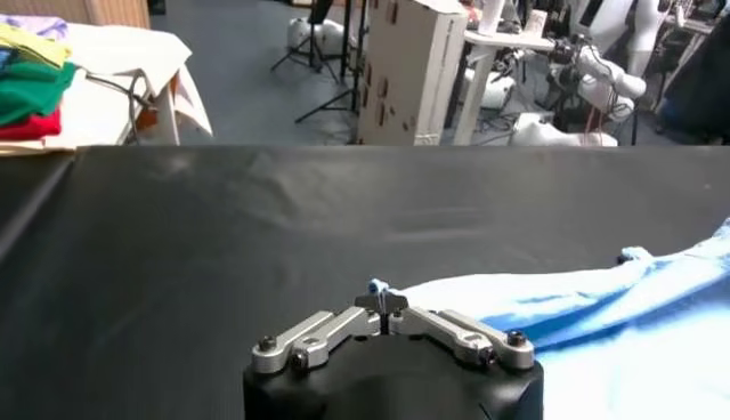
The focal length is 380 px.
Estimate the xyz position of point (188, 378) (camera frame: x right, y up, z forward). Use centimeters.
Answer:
(-12.8, -12.1, 26.9)

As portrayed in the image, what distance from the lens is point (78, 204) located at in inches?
15.51

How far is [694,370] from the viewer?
32.0 centimetres

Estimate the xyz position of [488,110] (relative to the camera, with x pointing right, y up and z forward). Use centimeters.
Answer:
(98.4, 80.4, 297.9)

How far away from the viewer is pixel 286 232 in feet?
1.322

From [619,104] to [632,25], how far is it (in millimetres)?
419

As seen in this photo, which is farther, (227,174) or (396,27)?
(396,27)

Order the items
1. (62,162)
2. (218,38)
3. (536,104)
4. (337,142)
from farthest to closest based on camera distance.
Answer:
(218,38)
(536,104)
(337,142)
(62,162)

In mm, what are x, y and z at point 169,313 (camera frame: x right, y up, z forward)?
(-163, -85, 309)

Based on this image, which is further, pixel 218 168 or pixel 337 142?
pixel 337 142

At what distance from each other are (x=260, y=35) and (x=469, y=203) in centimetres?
403.5

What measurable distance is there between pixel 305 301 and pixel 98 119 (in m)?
0.456

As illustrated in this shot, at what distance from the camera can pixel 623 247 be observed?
0.460 meters

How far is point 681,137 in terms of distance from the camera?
9.612 feet

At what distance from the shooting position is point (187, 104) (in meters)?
1.022

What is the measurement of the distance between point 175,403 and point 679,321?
44.9cm

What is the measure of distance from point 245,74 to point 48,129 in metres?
2.725

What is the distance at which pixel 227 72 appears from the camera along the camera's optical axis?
2939mm

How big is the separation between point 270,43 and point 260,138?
2.004 metres

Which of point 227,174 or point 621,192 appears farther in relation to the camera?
point 621,192

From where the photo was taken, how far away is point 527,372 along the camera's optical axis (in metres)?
0.148

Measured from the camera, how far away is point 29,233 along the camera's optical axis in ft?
1.166

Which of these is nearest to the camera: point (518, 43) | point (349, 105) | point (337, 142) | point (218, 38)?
point (518, 43)
